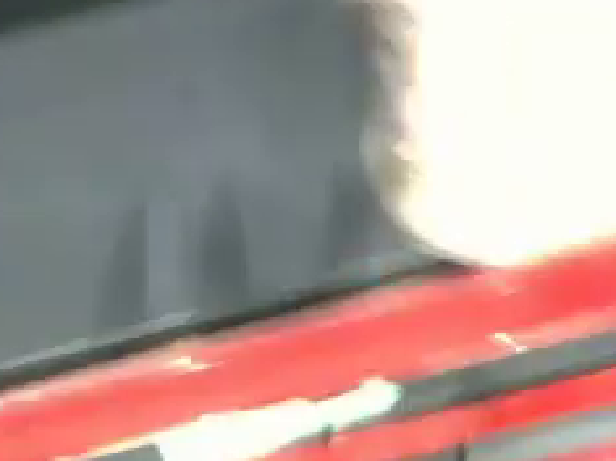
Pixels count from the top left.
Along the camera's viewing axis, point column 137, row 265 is 29.4cm out.
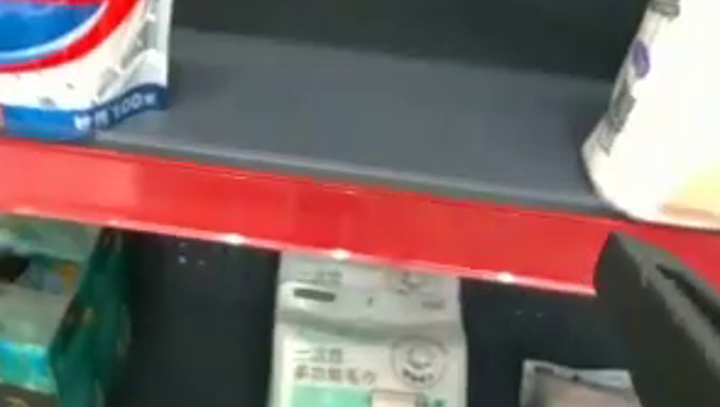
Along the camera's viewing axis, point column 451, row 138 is 45.5cm out.
